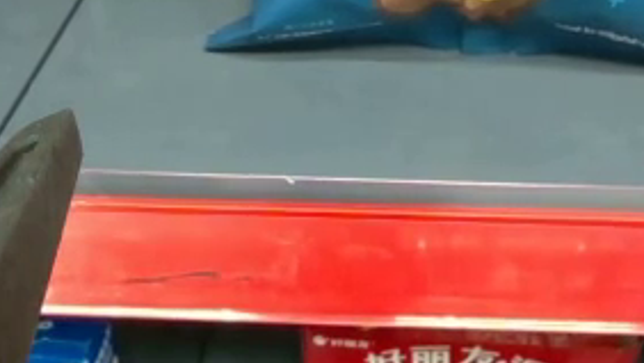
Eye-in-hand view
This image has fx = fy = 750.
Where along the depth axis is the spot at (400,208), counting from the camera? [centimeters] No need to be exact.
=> 25 centimeters.
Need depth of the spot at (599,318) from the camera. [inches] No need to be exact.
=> 10 inches.
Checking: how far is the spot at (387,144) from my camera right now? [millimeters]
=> 262 millimeters.
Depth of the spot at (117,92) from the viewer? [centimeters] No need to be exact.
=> 29 centimeters.
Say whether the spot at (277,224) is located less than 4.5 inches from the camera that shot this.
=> No.
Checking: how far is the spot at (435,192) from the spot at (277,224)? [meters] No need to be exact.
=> 0.05 meters.
